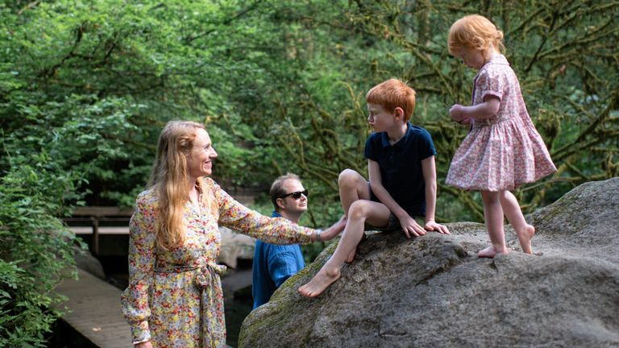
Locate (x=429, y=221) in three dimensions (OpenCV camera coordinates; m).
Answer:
(0.62, 0.24, 3.43)

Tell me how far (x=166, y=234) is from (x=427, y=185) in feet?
4.28

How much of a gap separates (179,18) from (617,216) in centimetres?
758

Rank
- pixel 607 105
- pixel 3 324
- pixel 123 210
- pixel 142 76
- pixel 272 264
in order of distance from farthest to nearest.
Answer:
pixel 123 210
pixel 142 76
pixel 607 105
pixel 3 324
pixel 272 264

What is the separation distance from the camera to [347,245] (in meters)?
3.41

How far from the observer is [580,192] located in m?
3.99

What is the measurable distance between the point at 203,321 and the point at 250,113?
22.1 ft

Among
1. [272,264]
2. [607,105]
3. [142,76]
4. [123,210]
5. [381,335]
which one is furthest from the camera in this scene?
[123,210]

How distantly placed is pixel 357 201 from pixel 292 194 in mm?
1092

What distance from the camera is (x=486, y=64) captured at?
334 centimetres

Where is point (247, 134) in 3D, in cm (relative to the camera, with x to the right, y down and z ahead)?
(-97, -62, 1033)

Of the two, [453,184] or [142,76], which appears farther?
[142,76]

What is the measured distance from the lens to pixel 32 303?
5.96 meters

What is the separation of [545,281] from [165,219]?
176cm

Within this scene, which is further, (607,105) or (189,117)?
(189,117)

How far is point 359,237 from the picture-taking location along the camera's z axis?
339 centimetres

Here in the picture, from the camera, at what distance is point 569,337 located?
2658 millimetres

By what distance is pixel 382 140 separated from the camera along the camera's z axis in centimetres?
341

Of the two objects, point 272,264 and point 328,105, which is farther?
point 328,105

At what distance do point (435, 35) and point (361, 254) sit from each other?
6205 millimetres

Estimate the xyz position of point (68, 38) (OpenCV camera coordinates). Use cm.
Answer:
(-307, -173, 844)

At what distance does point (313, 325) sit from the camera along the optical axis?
3361 mm

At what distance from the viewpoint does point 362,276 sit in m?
3.43
